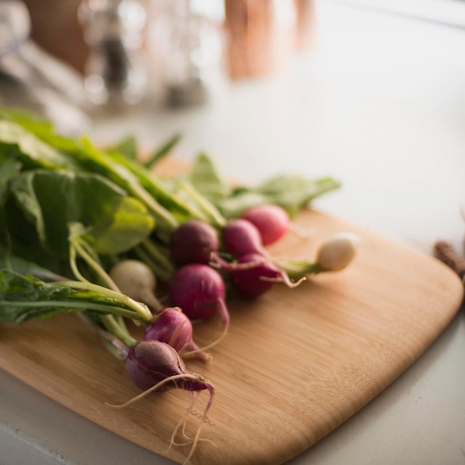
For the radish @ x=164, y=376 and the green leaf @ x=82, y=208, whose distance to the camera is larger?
The green leaf
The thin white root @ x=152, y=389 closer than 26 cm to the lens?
No
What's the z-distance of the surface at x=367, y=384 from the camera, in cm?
51.2 cm
